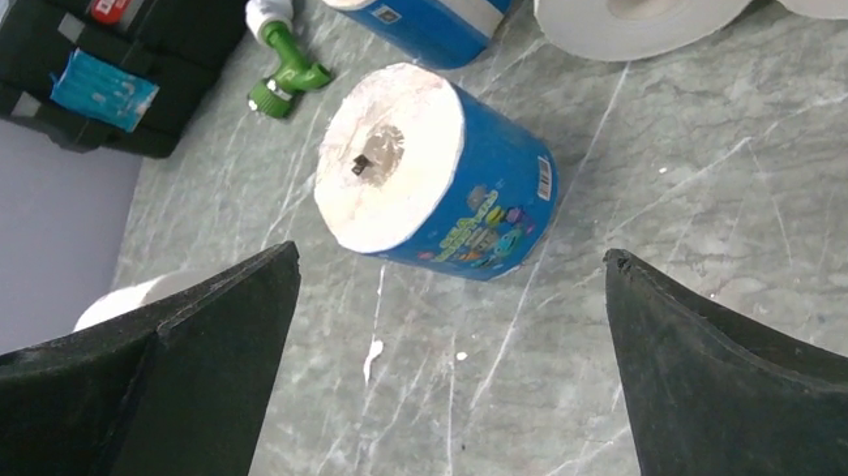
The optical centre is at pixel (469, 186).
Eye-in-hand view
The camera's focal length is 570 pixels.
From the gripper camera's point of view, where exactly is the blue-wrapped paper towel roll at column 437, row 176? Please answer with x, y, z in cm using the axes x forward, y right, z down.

(28.0, -1.6, -0.5)

